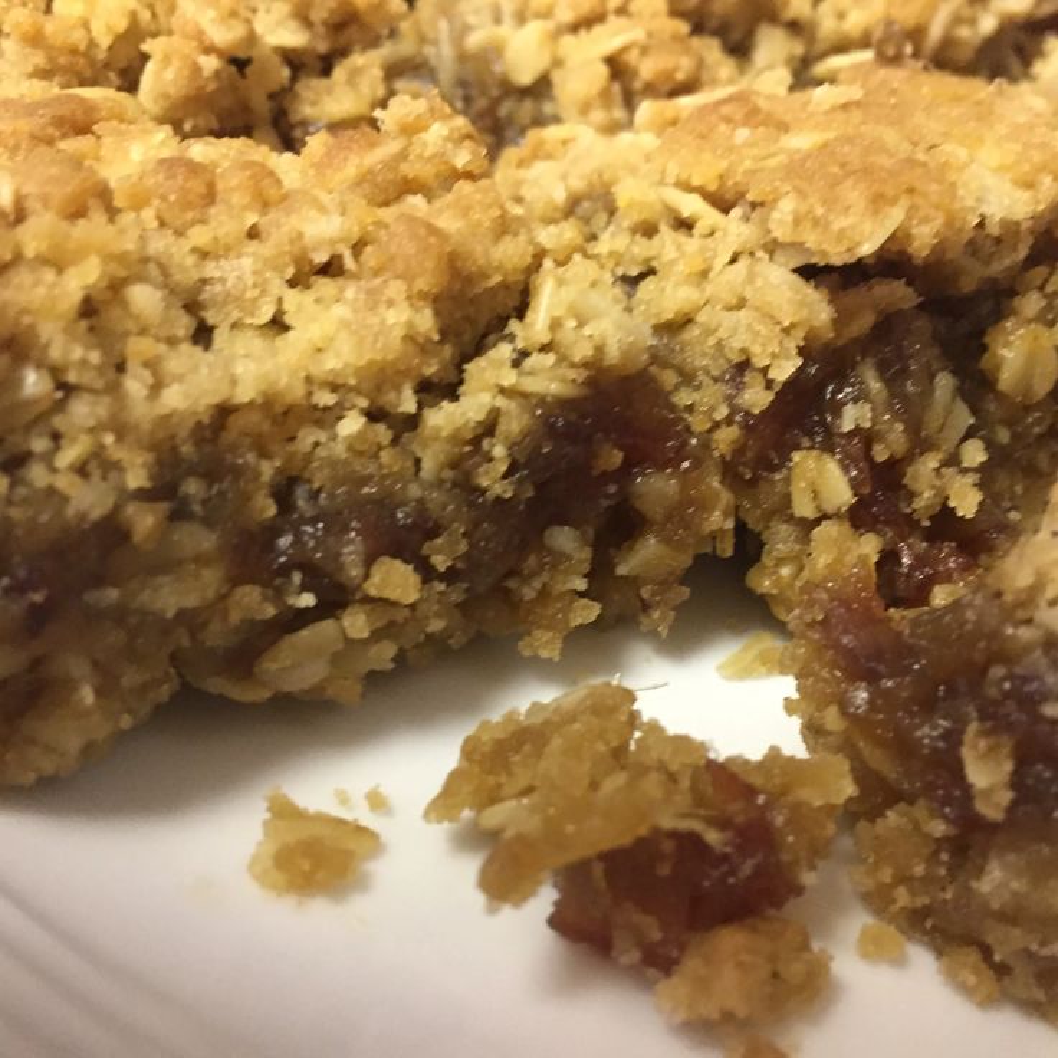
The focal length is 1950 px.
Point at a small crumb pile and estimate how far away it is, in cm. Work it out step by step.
Location: (654, 848)
Edge pixels: (467, 739), (827, 955)
Size in the image = sqrt((827 - 467)^2 + (955 - 739)^2) = 420 px
Real size: about 3.3 cm
Distance = focal length * real size / size in the image = 1950 * 3.3 / 420 = 15.3 cm
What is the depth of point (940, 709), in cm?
15.9
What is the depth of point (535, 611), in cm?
17.9
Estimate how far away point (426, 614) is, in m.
0.174
